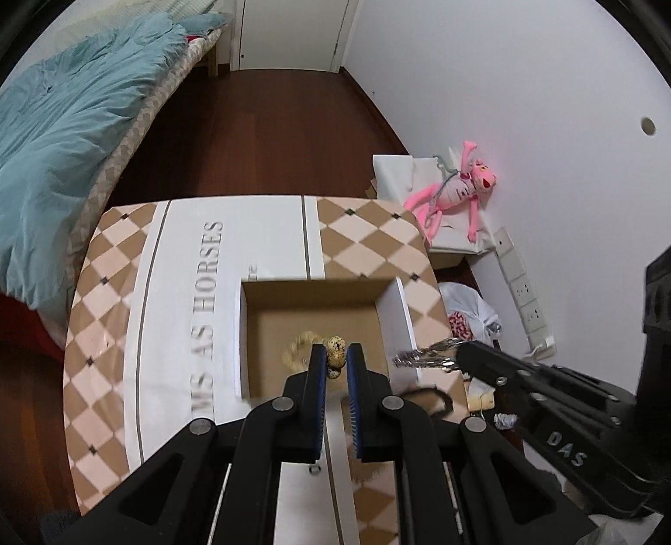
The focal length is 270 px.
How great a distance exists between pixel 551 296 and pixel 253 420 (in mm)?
832

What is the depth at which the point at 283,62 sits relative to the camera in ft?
5.668

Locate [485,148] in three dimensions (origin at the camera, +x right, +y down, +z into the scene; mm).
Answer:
(525, -439, 758)

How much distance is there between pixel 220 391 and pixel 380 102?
1705mm

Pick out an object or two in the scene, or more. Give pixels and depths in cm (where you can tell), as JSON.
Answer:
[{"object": "open cardboard box", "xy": [315, 291], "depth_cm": 30.6}, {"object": "dark hair band", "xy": [433, 398]}, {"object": "beige beaded bracelet", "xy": [336, 350]}, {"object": "power strip", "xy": [525, 291], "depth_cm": 68.8}, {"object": "checkered tablecloth", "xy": [114, 291], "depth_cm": 28.3}, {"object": "teal duvet", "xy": [62, 138]}]

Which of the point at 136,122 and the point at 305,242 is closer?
the point at 305,242

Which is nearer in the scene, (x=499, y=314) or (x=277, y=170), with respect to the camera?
(x=499, y=314)

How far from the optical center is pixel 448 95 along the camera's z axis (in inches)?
33.90

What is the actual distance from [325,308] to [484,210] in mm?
771

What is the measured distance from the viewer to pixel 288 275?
35.6 cm

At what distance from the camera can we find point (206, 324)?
0.982 ft

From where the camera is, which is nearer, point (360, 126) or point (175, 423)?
point (175, 423)

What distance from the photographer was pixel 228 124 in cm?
122.1

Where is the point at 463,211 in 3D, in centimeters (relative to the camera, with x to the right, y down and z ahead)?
(45.5, -22.0, 86.4)

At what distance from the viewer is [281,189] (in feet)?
3.456

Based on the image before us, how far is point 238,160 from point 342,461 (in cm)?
119.8

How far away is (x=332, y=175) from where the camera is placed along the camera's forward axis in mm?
1159

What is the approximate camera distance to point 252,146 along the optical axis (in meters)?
1.159
